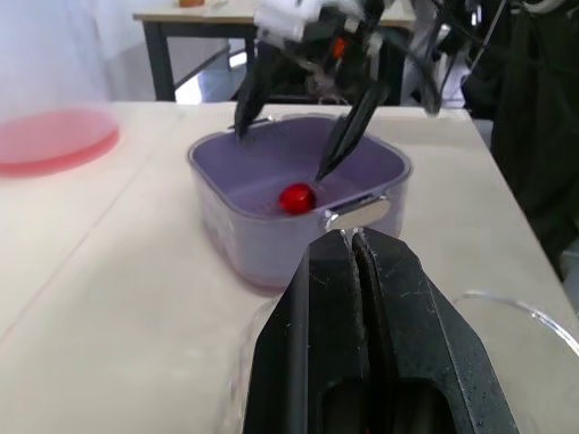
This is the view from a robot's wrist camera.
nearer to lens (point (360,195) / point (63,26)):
point (360,195)
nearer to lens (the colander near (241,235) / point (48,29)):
the colander near (241,235)
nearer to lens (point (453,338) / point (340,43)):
point (453,338)
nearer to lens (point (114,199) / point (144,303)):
point (144,303)
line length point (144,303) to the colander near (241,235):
9.2 cm
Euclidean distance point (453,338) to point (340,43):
26.7 cm
